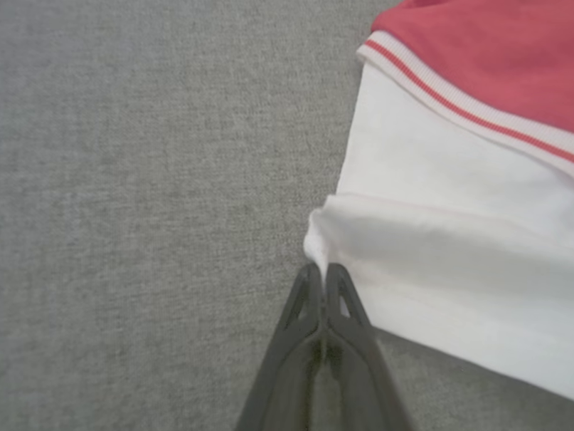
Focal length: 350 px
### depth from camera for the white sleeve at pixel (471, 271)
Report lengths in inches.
4.0

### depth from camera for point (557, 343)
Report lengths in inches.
3.7

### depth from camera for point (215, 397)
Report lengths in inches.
3.5

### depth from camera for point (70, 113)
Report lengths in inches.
4.7

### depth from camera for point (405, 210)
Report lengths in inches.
4.0

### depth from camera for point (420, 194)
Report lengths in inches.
4.4

